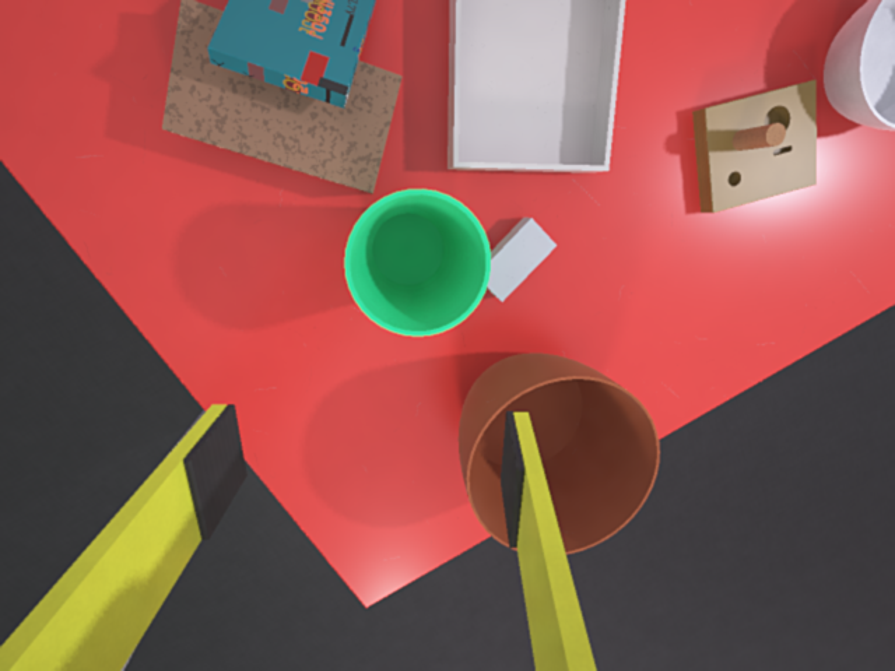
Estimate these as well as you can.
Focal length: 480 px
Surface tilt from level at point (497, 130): 0 deg
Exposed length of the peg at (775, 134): 3 centimeters
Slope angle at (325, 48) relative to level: 33 deg
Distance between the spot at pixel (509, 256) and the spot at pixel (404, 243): 8 centimeters
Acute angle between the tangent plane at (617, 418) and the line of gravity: 9 deg
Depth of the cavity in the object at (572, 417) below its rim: 10 centimeters
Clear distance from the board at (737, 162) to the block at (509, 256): 13 centimeters
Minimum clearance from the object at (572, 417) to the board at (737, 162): 16 centimeters
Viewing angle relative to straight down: 18 deg
